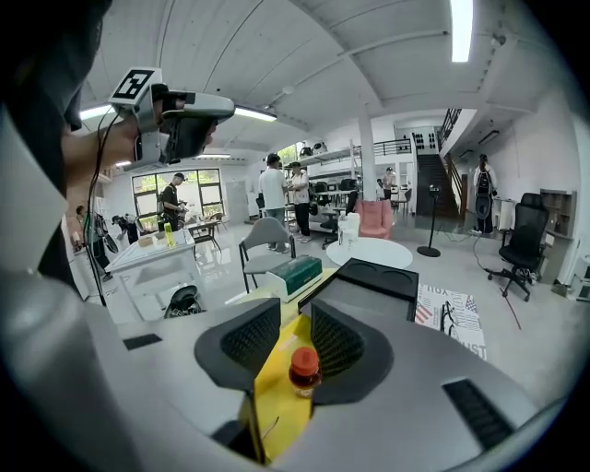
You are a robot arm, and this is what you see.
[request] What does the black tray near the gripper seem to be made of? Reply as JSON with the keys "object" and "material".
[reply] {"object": "black tray", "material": "plastic"}
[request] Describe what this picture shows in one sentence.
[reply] A wide-angle view from a gripper shows a small red-capped item between its dark jaws, with a bright, white workshop behind it where several people are standing among tables and chairs.
[request] Tell me how far into the scene the spot at <369, 286> sits, measured from the camera. Tell me briefly.
[reply] 0.3 m or so.
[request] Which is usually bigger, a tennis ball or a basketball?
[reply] A basketball is much bigger than a tennis ball.
[request] The spot at <424, 253> and the spot at <406, 254>: which of them is farther from the lens? Answer in a sentence.
[reply] The spot at <424, 253> is more distant.
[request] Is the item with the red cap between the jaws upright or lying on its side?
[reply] Upright
